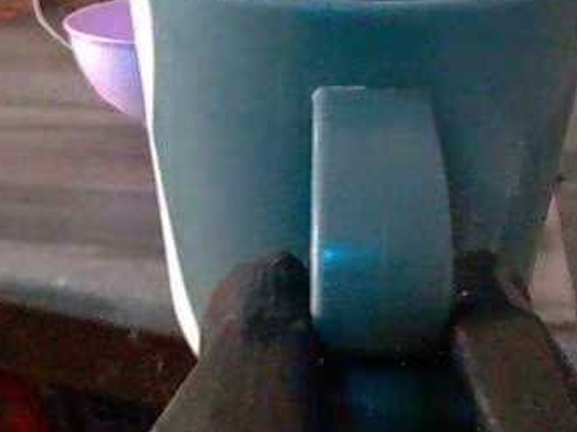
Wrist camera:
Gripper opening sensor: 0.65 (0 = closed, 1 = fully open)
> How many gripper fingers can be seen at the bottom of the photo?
Two gripper fingers can be seen.
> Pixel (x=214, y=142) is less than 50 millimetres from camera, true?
No.
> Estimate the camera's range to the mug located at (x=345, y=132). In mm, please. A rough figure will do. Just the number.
87
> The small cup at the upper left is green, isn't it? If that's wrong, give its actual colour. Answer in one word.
Purple
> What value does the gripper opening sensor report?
The gripper opening sensor reports 0.65.
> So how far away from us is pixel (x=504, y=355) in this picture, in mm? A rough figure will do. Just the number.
69
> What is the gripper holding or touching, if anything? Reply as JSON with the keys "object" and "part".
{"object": "mug", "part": "handle"}
